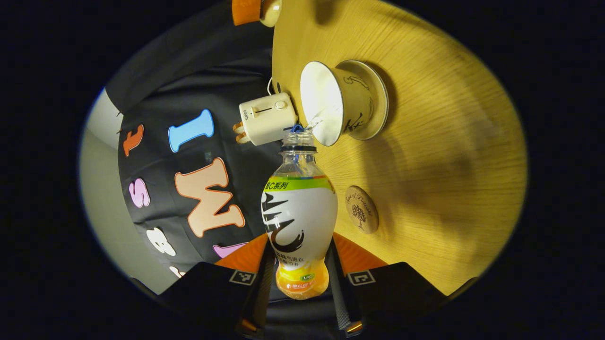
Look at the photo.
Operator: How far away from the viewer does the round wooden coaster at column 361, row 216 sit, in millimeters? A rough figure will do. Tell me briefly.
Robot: About 224 mm from the camera.
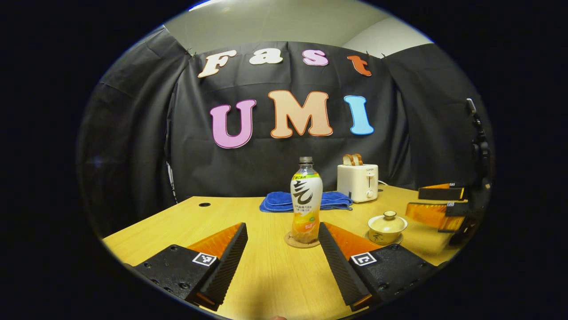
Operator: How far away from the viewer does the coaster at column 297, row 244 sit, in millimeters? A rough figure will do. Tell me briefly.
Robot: About 250 mm from the camera.
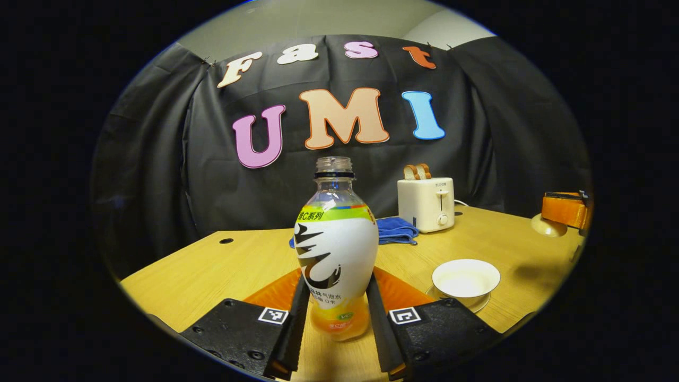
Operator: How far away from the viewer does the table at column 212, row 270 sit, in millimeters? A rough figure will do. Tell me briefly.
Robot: About 264 mm from the camera.
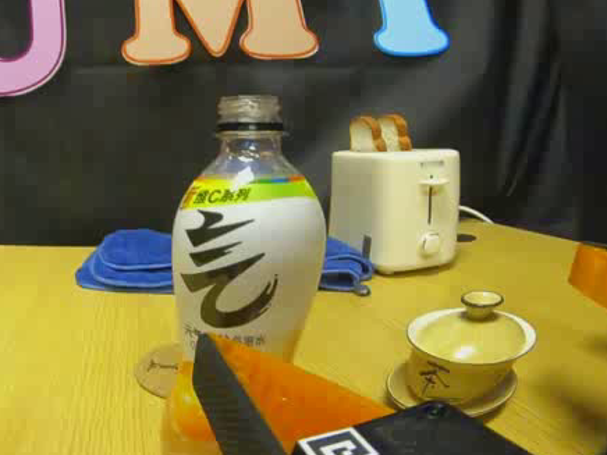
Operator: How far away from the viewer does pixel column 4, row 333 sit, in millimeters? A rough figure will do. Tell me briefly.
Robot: About 307 mm from the camera.
